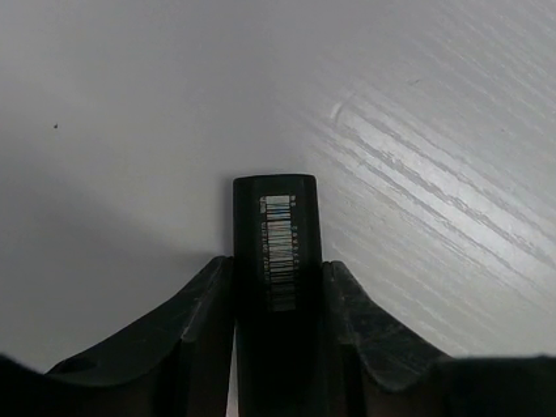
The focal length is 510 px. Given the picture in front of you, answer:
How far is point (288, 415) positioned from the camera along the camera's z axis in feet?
0.451

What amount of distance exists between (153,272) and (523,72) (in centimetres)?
13.0

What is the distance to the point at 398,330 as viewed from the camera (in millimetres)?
90

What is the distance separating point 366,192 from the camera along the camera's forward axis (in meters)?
0.155

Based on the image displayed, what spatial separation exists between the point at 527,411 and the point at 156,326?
0.075 m

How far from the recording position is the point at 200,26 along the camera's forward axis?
5.77 inches

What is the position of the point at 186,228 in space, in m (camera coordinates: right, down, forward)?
(-0.026, 0.006, 0.149)

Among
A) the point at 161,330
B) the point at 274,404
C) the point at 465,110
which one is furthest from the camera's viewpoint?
the point at 465,110

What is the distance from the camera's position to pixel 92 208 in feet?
0.477

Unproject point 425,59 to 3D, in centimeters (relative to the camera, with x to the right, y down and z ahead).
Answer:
(4.5, -4.6, 15.5)

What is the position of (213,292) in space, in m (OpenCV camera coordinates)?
(-0.014, 0.019, 0.115)

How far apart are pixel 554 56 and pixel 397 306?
0.095 meters

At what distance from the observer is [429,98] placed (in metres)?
0.156

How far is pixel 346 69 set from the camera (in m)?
0.152

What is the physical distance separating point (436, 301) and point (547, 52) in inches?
3.45

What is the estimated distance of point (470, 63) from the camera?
0.157m

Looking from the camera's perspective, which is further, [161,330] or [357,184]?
[357,184]

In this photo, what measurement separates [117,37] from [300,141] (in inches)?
2.32

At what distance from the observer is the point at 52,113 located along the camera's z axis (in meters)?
0.143

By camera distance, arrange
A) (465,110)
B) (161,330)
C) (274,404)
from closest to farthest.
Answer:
(161,330) → (274,404) → (465,110)

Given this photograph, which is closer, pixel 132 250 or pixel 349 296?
pixel 349 296

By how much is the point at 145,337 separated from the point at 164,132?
7.3cm
